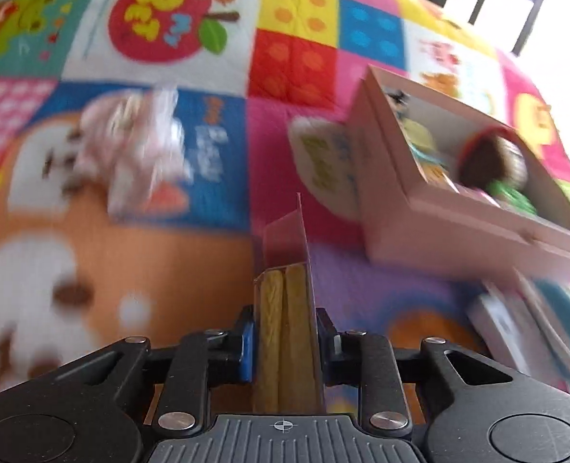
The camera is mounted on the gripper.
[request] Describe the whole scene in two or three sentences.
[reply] A black gripper holds a narrow, upright tan item with a reddish top over a brightly colored, patchwork-patterned surface. An open pink container filled with assorted small things sits on the right, with some pale flat items near it. A crumpled, pale pinkish-white item lies on the left, and much of the background is blurry.
[request] Quick one: the point @ (x=132, y=153) nearer the lens than the point @ (x=288, y=297)?
[reply] no
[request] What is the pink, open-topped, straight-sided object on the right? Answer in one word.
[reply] Box
[request] The pink open box @ (x=464, y=225): more than 0.1 meters from the lens or not?
[reply] yes
[request] Give me the depth of pixel (x=301, y=333). I need it in metres. Leave out the unit.
[reply] 0.119
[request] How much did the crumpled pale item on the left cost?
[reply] Can't tell from the photo.
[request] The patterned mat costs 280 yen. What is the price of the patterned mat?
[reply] The patterned mat costs 280 yen.
